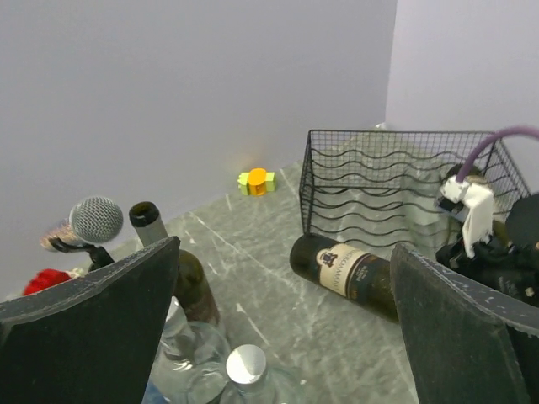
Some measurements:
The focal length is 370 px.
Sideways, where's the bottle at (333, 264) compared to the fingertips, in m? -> Roughly 0.053 metres to the right for the bottle at (333, 264).
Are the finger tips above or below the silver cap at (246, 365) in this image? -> The finger tips appear above the silver cap at (246, 365) in the image.
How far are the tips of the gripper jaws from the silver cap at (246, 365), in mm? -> About 185 millimetres from the silver cap at (246, 365).
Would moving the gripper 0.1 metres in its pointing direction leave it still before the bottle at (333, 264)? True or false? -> true
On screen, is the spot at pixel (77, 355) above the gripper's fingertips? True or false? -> False.
